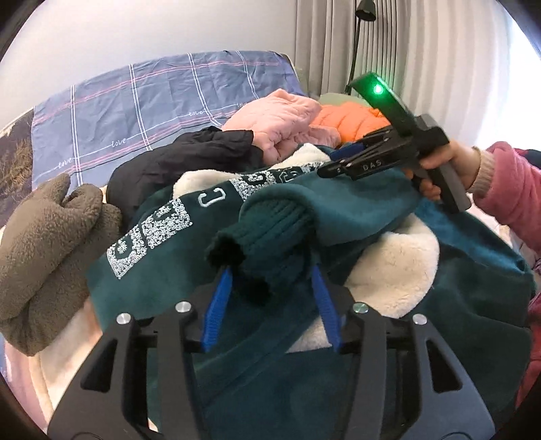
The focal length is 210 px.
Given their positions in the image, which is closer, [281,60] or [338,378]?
[338,378]

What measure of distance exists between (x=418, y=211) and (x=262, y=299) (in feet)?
0.89

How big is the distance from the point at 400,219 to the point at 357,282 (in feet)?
0.24

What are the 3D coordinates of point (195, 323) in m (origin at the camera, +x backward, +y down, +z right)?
(-0.071, 0.042, -0.030)

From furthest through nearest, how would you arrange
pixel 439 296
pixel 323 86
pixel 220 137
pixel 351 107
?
1. pixel 323 86
2. pixel 351 107
3. pixel 220 137
4. pixel 439 296

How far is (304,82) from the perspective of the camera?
1235 mm

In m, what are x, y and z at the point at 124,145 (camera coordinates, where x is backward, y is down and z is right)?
(-0.616, -0.277, -0.561)

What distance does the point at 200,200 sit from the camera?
17.1cm

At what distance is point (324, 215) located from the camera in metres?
0.13

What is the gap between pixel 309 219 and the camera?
0.444ft

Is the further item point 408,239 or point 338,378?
point 408,239

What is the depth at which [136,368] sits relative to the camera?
50mm

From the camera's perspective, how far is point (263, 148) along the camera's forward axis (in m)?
0.30

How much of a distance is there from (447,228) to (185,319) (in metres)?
0.35

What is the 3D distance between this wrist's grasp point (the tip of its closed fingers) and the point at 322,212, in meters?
0.05

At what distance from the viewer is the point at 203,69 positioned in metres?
0.79

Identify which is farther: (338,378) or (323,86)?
(323,86)

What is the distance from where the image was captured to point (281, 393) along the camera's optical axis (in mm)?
107

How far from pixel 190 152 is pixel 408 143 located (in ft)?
0.80

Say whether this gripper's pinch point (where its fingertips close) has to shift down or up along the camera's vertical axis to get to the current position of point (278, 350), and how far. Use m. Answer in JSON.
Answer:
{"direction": "down", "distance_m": 0.059}

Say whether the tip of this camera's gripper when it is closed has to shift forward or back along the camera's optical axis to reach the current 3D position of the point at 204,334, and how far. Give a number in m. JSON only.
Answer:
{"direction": "back", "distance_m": 0.063}

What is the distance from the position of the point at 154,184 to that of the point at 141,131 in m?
0.65

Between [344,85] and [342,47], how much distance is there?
0.31m

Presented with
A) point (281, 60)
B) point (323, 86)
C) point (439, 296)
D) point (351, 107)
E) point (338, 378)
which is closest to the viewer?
point (338, 378)

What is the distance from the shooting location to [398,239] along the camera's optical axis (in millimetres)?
151

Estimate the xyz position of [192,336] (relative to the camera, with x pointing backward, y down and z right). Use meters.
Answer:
(-0.065, 0.045, -0.029)

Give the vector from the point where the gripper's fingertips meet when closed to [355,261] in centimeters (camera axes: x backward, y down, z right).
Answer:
(-3.2, 0.2, 7.2)
